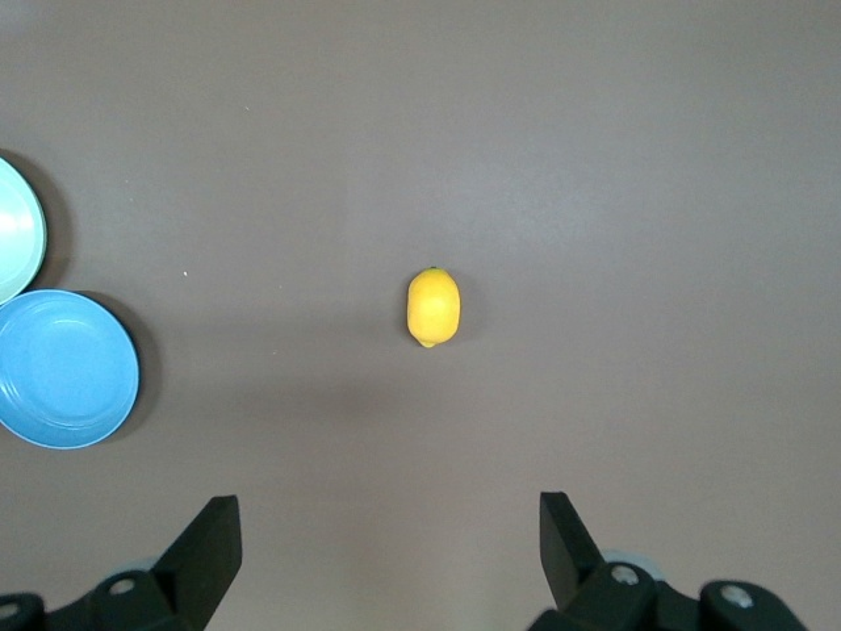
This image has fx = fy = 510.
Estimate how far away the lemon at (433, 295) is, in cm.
56.9
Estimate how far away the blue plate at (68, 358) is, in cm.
64.4
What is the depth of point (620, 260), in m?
0.612
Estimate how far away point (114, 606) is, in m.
0.097
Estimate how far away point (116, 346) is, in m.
0.622
